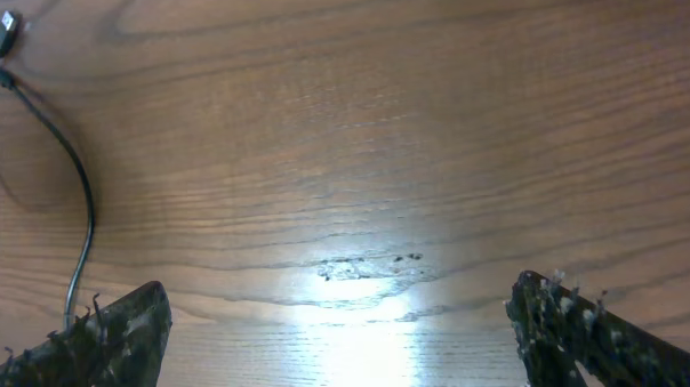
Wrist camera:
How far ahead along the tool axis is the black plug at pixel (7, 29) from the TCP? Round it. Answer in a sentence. The forward distance from the fingertips along the gripper's axis to the black plug at pixel (7, 29) is 0.26m.
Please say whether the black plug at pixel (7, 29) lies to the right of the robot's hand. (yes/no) no
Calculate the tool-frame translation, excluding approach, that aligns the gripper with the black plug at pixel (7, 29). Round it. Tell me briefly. Move 0.28m to the left and 0.06m up.
